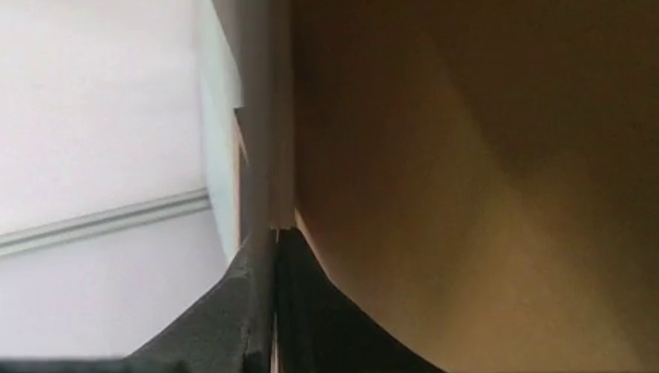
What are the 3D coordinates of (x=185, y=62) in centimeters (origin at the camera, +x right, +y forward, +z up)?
(-16.3, 72.1, 14.1)

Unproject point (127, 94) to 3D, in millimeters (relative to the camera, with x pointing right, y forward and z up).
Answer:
(-238, 744, 109)

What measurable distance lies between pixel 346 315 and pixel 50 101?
27.48 inches

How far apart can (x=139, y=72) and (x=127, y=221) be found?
413 mm

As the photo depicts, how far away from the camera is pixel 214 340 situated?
83mm

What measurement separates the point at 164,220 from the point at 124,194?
0.328ft

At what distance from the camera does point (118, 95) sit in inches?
29.04

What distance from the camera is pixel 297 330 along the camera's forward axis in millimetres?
89

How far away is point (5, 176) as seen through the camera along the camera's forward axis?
82.9 cm

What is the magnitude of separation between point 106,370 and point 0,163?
2.828ft

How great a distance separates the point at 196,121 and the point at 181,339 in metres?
0.793

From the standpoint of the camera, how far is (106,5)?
0.589 meters

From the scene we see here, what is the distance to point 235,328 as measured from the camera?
87mm

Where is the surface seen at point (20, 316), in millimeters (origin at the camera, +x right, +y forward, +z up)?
(-485, 986, -204)

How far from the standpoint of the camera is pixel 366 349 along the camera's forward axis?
82 mm

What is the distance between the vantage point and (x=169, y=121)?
832mm

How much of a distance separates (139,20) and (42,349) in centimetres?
60.0

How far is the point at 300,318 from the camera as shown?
0.093 metres
